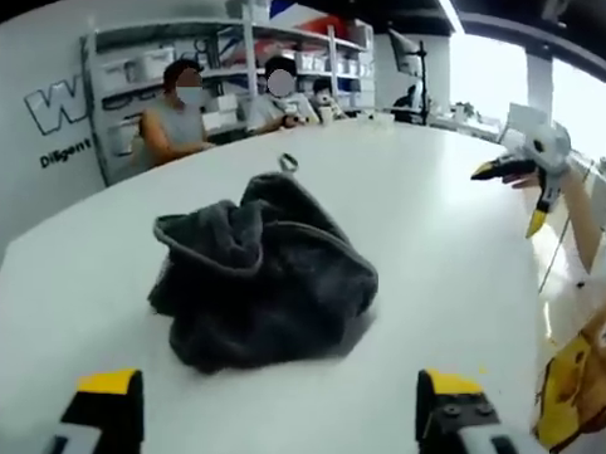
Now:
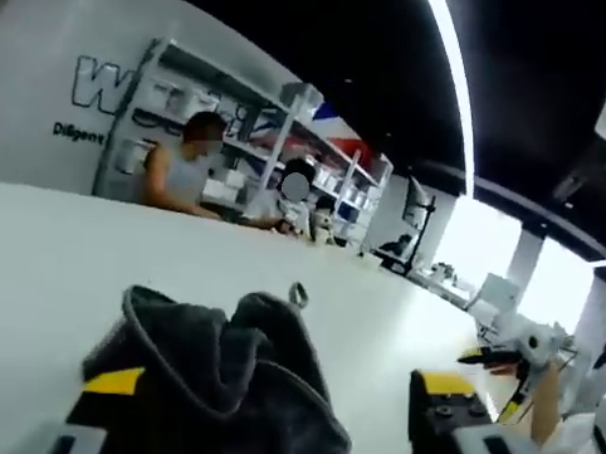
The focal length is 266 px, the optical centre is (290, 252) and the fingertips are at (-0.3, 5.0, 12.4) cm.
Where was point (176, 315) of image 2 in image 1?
[195, 220]
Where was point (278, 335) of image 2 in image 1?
[281, 200]
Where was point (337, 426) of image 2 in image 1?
[359, 259]
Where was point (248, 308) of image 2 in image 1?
[251, 191]
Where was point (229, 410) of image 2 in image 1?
[254, 264]
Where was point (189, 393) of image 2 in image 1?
[218, 265]
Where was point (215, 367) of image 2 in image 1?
[230, 237]
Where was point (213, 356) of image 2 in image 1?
[226, 230]
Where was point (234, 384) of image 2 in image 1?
[249, 242]
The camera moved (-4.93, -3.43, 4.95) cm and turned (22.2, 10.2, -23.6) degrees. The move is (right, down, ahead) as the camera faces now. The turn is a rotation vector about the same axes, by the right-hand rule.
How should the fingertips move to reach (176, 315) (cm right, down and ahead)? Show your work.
In image 1: (195, 220)
Lens distortion: too large to triangulate
Estimated depth: about 18.7 cm
Right of the camera: about -8.8 cm
Down from the camera: about 4.8 cm
From the fingertips = (right, down, depth) - fingertips = (-8.8, 4.8, 18.7) - (-0.3, 5.0, 12.4) = (-8.5, -0.2, 6.3) cm
Between the fingers? no
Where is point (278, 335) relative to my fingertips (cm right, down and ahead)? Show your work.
In image 1: (281, 200)
Lens distortion: small
With the camera's turn undone = (281, 200) rotated by (-22.2, -10.2, 23.6) degrees = (234, 292)
Parallax in x = 234 - 278 = -44 px
Pixels from centre = 234 - 290 = -56 px
Depth = (focal length * move right - pixels from centre * move ahead) / parallax = (266 * (-4.93) - (-56) * 4.95) / (-44) = (-1311.38 - (-277.2)) / (-44) = -1034.18 / (-44) = 23.5 cm
Right of the camera: about -1.1 cm
Down from the camera: about 7.5 cm
From the fingertips = (right, down, depth) - fingertips = (-1.1, 7.5, 23.5) - (-0.3, 5.0, 12.4) = (-0.8, 2.5, 11.1) cm
Between the fingers? no
